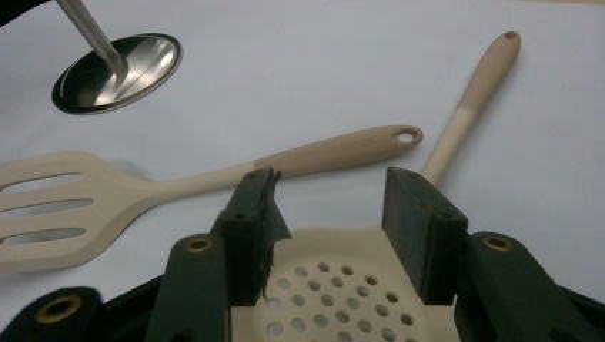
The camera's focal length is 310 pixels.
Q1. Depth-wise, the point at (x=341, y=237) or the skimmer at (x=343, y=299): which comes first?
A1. the skimmer at (x=343, y=299)

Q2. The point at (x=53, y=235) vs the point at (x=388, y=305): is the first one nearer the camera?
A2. no

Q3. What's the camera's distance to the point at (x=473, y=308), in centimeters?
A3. approx. 6.6 cm

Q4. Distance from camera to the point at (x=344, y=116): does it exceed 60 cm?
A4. no

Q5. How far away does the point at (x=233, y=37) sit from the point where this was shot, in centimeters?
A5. approx. 35.4 cm

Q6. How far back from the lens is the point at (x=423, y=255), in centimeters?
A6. approx. 7.6 cm

